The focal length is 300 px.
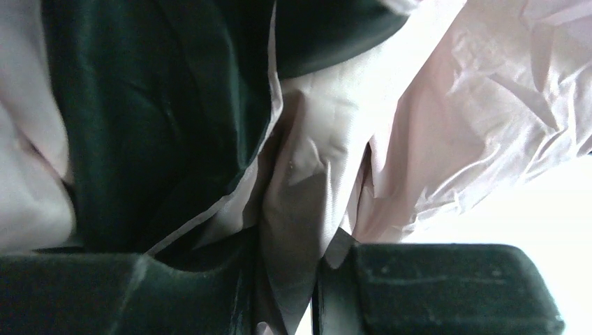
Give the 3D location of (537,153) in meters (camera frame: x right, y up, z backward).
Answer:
(0.101, 0.005, -0.128)

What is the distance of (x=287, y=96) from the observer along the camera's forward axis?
83 millimetres

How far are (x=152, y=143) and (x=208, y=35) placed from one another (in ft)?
0.105

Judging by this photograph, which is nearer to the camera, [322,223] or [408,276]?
[408,276]

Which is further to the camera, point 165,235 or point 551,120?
point 551,120

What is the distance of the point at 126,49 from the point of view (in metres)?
0.072

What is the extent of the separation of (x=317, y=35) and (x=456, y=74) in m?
0.082

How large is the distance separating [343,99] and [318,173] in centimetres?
2.2

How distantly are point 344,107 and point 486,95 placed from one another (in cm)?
8.3

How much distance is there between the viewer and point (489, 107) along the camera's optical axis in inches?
5.11

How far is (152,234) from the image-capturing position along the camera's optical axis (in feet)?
0.285

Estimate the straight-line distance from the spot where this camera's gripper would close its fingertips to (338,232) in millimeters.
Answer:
58

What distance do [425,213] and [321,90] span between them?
3.48 inches

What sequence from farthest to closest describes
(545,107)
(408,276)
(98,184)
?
(545,107) → (98,184) → (408,276)

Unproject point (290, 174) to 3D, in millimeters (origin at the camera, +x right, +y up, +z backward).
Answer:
(-3, -2, -85)

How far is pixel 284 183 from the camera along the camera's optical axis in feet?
0.283

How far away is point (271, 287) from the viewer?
96mm

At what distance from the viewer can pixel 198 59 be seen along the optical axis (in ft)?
0.250

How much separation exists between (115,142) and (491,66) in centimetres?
14.2

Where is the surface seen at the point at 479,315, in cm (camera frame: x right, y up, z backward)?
(1.7, -1.5, -2.9)

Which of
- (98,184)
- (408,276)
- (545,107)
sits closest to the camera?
(408,276)

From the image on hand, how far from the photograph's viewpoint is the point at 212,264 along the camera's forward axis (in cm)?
6.6

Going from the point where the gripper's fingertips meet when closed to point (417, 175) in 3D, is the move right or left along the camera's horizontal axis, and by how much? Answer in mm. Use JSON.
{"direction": "right", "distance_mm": 59}

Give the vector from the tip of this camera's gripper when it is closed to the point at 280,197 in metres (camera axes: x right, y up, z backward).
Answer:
(0.000, 0.010, 0.062)

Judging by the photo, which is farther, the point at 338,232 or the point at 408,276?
the point at 338,232

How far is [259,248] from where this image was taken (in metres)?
0.098
